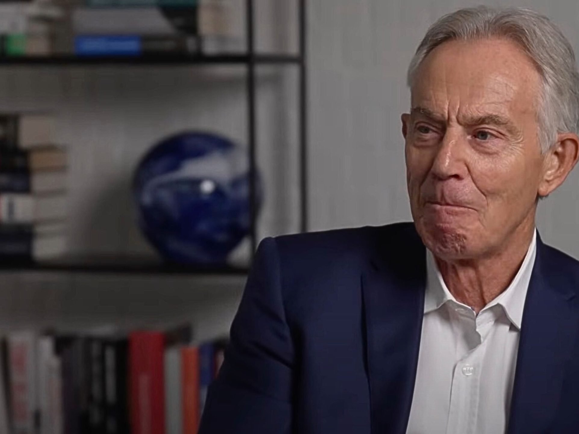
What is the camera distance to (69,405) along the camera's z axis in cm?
280

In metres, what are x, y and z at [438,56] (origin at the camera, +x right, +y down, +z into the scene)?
(0.19, -0.21, 1.62)

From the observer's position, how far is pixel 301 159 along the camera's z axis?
2.77 m

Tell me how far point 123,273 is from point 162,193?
7.6 inches

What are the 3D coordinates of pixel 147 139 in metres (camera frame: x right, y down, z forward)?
(-0.33, -0.18, 2.93)

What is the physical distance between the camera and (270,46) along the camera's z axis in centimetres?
284

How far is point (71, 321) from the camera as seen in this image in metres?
3.04

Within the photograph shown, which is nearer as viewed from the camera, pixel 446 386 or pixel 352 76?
pixel 446 386

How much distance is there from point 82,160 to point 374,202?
27.7 inches

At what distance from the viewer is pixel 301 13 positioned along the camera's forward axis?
2.75 m

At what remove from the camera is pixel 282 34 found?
9.28 ft

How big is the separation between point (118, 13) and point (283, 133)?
46 cm

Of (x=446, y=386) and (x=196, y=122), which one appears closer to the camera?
(x=446, y=386)

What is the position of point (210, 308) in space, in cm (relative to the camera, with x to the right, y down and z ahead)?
(-18, 21, 295)

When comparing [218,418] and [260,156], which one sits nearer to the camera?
[218,418]

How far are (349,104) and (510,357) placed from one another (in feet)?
3.88

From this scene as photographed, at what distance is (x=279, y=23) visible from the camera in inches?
111

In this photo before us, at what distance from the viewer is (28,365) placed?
2822 millimetres

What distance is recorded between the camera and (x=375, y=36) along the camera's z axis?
9.12ft

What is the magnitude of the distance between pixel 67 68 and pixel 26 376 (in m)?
0.73

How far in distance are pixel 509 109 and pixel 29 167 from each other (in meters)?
1.42
